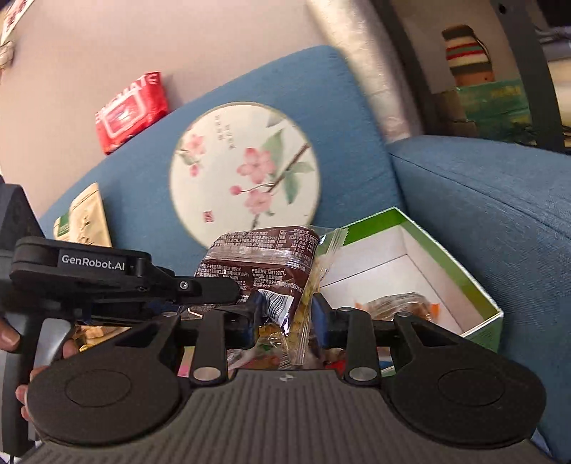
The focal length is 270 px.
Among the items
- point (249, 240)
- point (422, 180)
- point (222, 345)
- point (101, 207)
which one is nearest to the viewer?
point (222, 345)

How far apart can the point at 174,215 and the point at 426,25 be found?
21.21 inches

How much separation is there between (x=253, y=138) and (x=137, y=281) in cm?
23.7

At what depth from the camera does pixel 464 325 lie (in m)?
0.167

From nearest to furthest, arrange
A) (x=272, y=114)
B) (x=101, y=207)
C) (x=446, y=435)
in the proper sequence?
(x=446, y=435), (x=272, y=114), (x=101, y=207)

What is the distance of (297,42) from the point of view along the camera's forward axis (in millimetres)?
371

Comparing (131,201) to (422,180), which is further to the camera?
(131,201)

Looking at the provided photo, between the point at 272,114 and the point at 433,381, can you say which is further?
the point at 272,114

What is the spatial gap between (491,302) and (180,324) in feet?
0.516

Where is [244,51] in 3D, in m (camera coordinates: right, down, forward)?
(-0.078, -0.319, 0.383)

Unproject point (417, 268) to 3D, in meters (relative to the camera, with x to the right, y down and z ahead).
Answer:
(0.148, 0.040, 0.280)

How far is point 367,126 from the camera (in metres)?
0.309

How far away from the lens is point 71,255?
0.091 meters

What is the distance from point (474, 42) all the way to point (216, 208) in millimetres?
457

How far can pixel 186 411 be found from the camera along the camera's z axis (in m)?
0.041

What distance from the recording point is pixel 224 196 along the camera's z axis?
0.328 m

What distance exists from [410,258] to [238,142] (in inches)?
9.92

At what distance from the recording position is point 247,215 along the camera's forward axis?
1.077 ft

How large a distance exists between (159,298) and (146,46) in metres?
0.534

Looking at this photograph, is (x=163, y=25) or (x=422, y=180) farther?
(x=163, y=25)

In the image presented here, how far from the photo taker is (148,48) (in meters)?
0.384

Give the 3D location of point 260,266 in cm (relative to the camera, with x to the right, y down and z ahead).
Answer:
(-1.6, 1.9, 15.1)

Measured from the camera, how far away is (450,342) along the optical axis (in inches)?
2.53
